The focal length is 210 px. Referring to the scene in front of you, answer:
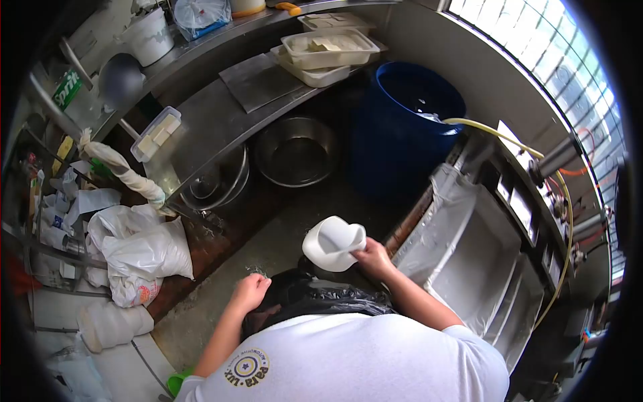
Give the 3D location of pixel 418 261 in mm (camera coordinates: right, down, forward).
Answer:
(350, 195, 628)

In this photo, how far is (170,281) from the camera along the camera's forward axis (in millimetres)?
1171

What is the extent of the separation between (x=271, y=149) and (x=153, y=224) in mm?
1035

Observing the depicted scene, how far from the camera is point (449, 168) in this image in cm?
77.4

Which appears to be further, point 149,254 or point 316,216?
point 316,216

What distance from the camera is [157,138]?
769mm

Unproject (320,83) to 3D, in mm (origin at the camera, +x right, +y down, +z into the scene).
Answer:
(18, -559, 835)

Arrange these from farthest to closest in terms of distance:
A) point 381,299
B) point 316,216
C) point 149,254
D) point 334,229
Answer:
1. point 316,216
2. point 149,254
3. point 334,229
4. point 381,299

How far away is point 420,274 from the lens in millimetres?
568

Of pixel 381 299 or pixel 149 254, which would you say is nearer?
pixel 381 299

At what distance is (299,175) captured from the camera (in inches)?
63.49

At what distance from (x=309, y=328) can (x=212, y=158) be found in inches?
30.37

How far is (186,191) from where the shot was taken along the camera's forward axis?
1043 millimetres

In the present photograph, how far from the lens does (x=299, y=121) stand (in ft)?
4.51

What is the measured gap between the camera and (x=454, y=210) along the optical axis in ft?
2.27

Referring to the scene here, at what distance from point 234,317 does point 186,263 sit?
1.05 meters

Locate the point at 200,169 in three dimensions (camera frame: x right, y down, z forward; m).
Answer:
(-0.497, -0.154, 0.773)

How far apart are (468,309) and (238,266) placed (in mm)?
1425

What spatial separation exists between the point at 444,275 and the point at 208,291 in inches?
60.59

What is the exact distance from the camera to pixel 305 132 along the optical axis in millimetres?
1435

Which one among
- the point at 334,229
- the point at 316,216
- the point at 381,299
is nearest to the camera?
the point at 381,299

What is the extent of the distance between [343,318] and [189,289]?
1565 mm
